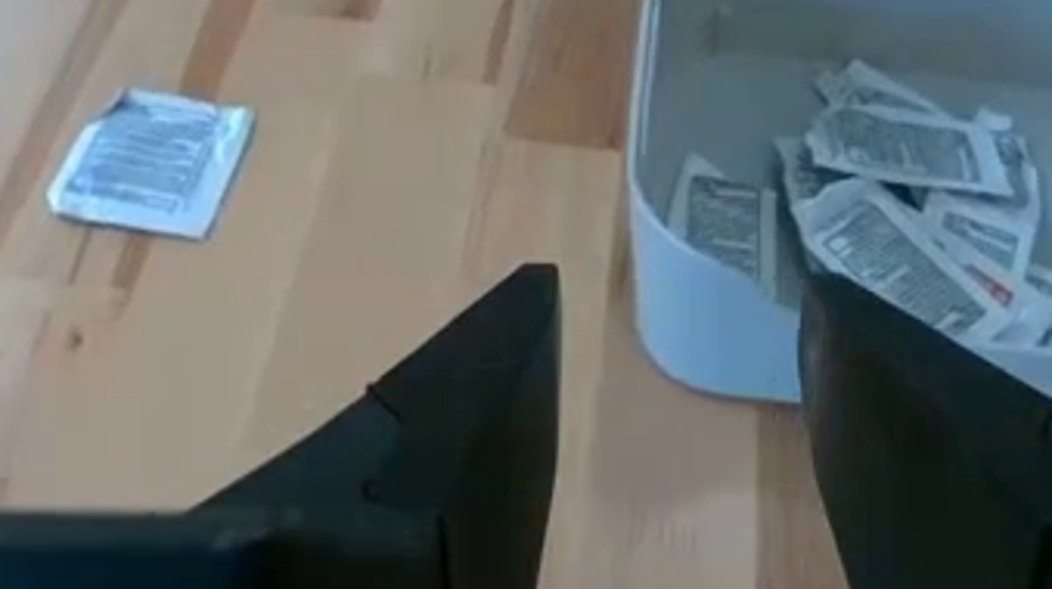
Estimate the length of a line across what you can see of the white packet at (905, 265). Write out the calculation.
Real size ≈ 6.2 cm
Edges: (816, 198), (997, 334)
Size in pixels = √((997 - 816)² + (334 - 198)²) = 226 px
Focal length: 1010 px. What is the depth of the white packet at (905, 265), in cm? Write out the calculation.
Distance = focal length · real size / size in pixels = 1010 · 6.2 / 226 = 27.7 cm
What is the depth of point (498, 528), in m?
0.069
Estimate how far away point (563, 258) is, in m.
0.300
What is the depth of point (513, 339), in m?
0.086
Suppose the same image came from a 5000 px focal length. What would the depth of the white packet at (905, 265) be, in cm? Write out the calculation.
Distance = focal length · real size / size in pixels = 5000 · 6.2 / 226 = 137.2 cm
